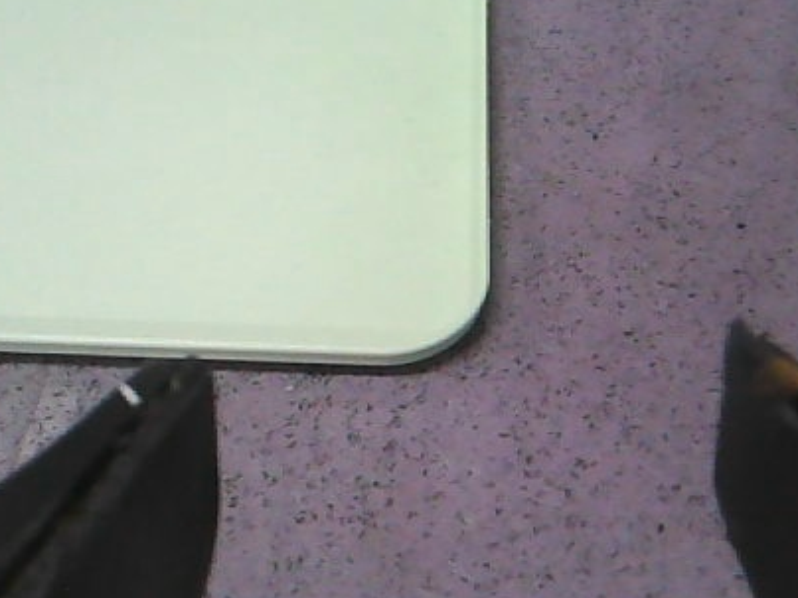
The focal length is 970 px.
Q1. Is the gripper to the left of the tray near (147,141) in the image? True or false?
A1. False.

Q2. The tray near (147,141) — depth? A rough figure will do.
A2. 15 in.

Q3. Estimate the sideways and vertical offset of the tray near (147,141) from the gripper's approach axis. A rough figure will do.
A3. 5 in to the left, 2 in down.

